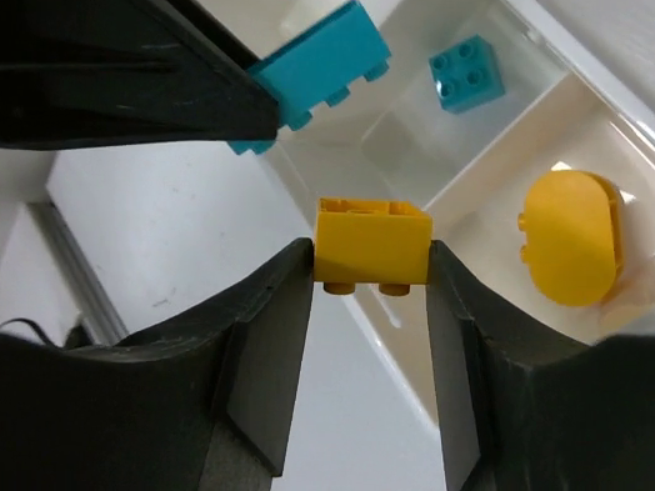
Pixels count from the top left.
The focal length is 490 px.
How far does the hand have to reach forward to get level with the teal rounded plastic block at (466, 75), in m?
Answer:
0.133
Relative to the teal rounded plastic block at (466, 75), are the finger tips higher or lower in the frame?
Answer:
lower
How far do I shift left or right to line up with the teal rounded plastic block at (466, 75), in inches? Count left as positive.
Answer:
-1.9
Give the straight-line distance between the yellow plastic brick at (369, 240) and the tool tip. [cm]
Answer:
1.7
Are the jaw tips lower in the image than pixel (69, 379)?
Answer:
no
